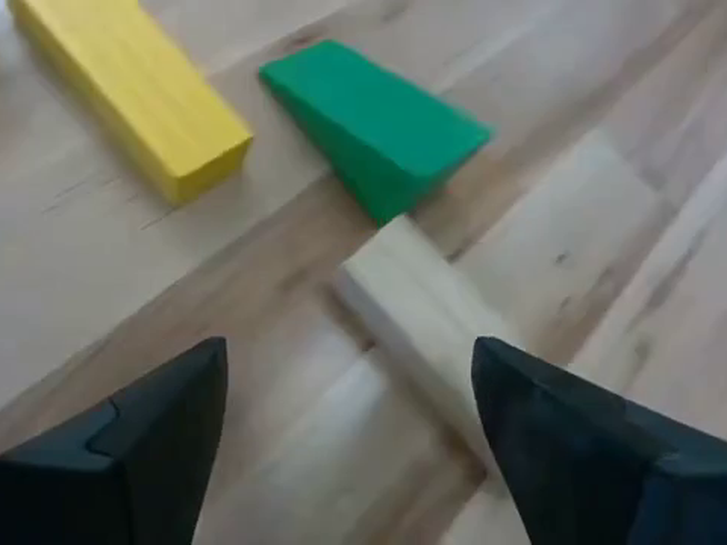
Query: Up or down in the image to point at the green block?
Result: Pointing the TCP at the green block means moving it in the image up.
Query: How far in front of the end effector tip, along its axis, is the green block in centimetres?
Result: Measured along the approach axis, the fingertips are short of the green block by 3.4 cm.
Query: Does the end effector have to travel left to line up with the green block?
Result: no
